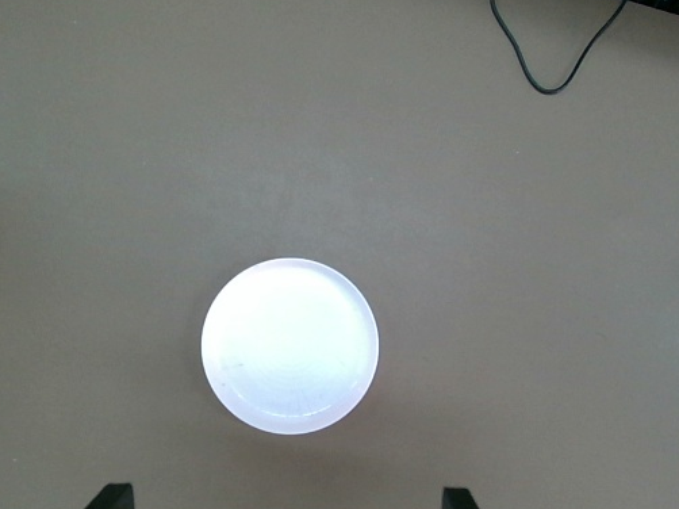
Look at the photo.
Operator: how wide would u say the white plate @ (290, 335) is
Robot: Somewhere near 18.6 centimetres.
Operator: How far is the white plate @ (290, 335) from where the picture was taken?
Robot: The white plate @ (290, 335) sits about 56.2 centimetres away.
